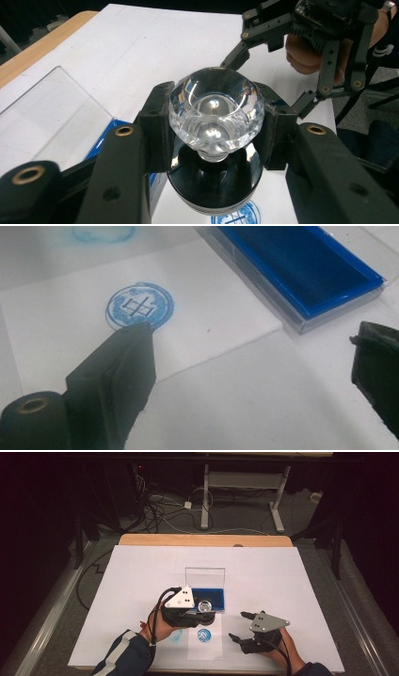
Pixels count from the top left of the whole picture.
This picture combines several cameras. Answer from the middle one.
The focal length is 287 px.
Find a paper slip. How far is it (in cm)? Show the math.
Pixel: (85, 328)
Opposite edges: (15, 355), (246, 288)
Size in the image = √((246 - 15)² + (355 - 288)²) = 241 px
Real size ≈ 14.7 cm
Depth = focal length · real size / size in the image = 287 · 14.7 / 241 = 17.5 cm
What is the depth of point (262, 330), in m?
0.189
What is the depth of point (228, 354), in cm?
17.3
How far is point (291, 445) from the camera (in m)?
0.144
